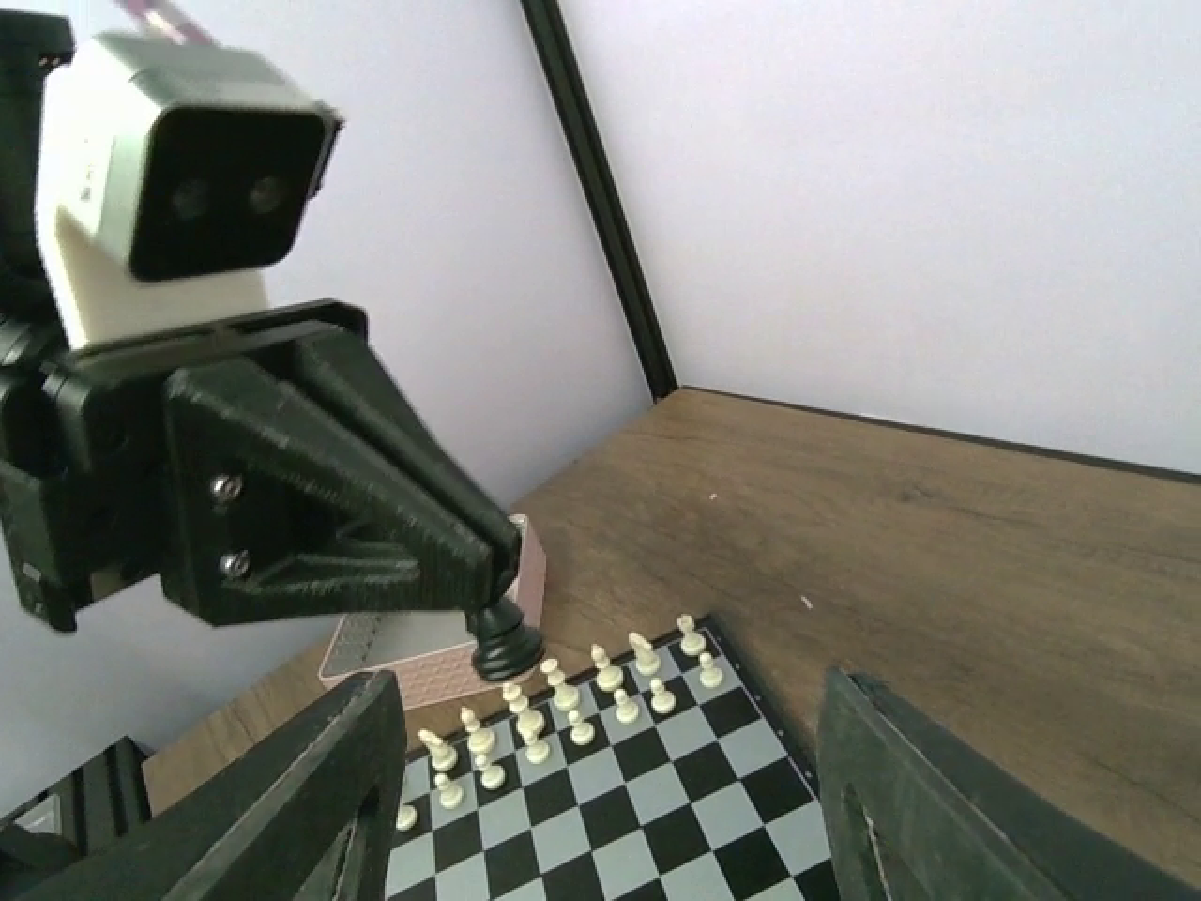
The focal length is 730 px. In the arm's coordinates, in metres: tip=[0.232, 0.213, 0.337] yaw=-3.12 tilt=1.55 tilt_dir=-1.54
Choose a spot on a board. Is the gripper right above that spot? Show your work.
Board: at (695, 806)
Going straight down, the gripper lands: below the picture
Error right in the picture ≈ -0.041 m
Error up in the picture ≈ 0.219 m
Picture right, in the arm's axes = (cos(yaw), sin(yaw)) = (cos(-3.12), sin(-3.12)) = (-1.000, -0.022)
Picture up, in the arm's axes = (-sin(yaw), cos(yaw)) = (0.022, -1.000)
Move = error right × picture right + error up × picture up = -0.041 × (-1.000, -0.022) + 0.219 × (0.022, -1.000) = (0.046, -0.218) m
Goal = tip + move = (0.232, 0.213) + (0.046, -0.218) = (0.278, -0.005) m
Distance to move = √(0.046² + (-0.218)²) = 0.223 m
Lined up (within 0.02 m)? 0.223 ≥ 0.02, so no
